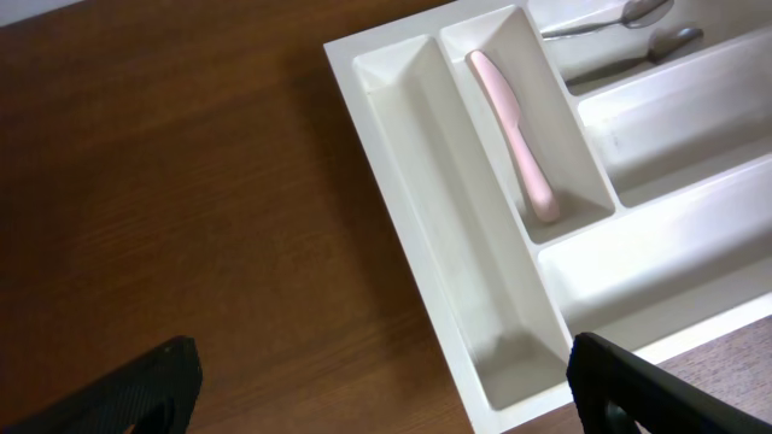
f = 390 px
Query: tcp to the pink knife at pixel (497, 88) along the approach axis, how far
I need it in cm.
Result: 31.6 centimetres
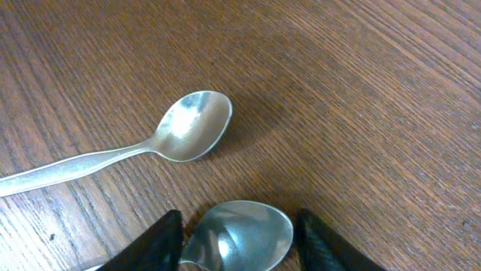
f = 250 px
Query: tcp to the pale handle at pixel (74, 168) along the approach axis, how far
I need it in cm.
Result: 2.1 centimetres
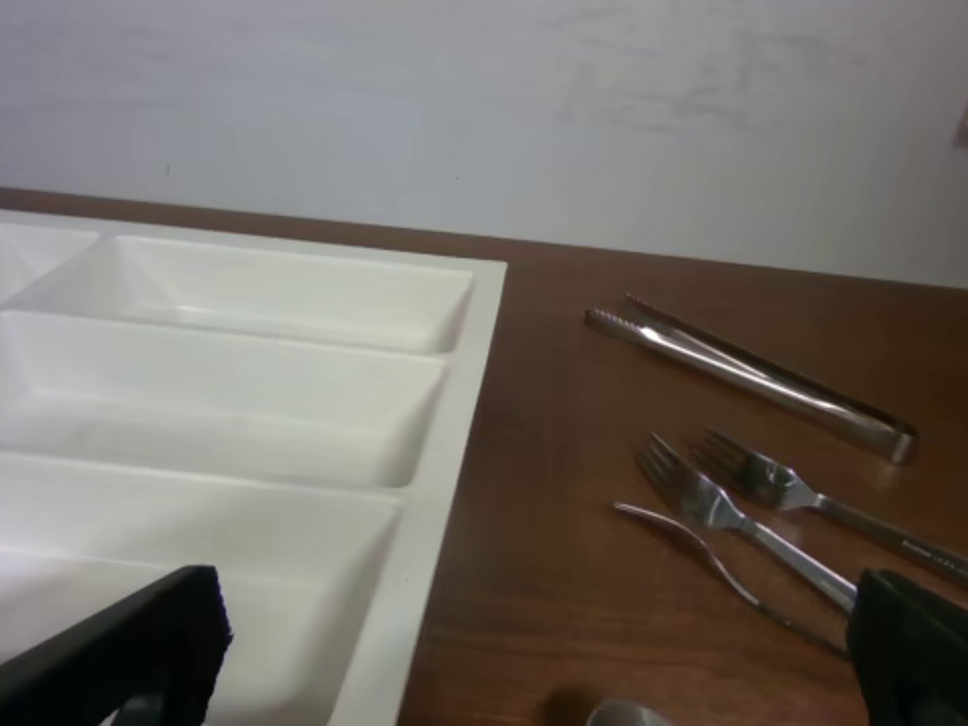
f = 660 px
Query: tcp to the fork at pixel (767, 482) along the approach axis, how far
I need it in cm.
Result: 21.4 centimetres
